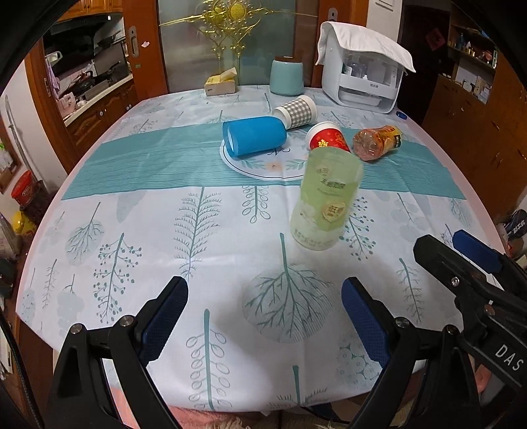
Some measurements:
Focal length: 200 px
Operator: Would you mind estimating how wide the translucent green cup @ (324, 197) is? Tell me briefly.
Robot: Close to 52 millimeters.
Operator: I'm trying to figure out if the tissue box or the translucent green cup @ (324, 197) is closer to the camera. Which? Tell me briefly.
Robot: It looks like the translucent green cup is nearer.
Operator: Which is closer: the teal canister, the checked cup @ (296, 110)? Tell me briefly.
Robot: That's the checked cup.
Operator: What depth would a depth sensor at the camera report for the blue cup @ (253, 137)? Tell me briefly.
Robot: I'd estimate 310 millimeters.
